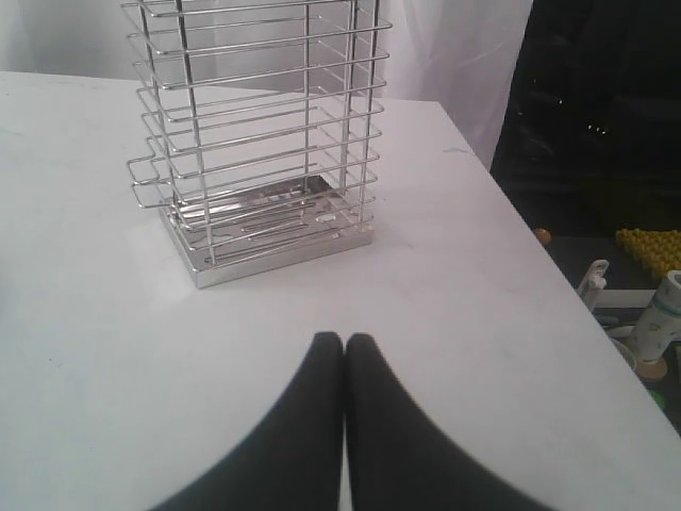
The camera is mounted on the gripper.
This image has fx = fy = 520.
<question>Need depth of the point at <295, 138> from the camera. Measure in centimeters. Just the number.</question>
<answer>61.5</answer>
<question>At what distance from the camera does the point at <386, 353> appear in centimeters? Just the number.</question>
<answer>35.4</answer>
<question>Estimate the true distance between the point at <386, 353> and the point at <584, 66>. Measure in centimeters. Just the number.</question>
<answer>149.8</answer>
<question>how far away is the point at <519, 23> from the point at <295, 138>
Measure in centimeters. Just the number.</question>
<answer>38.9</answer>
<question>What depth would a depth sensor at the camera report for the point at <412, 249> in centimeters? Just the number.</question>
<answer>45.7</answer>
<question>Is the distance from the camera to the point at <584, 66> greater than the distance to the point at <54, 56>? Return a boolean.</question>
<answer>true</answer>
<question>Tell me the distance from the viewpoint to the point at <519, 23>. Measure in centimeters. Just the number.</question>
<answer>75.7</answer>
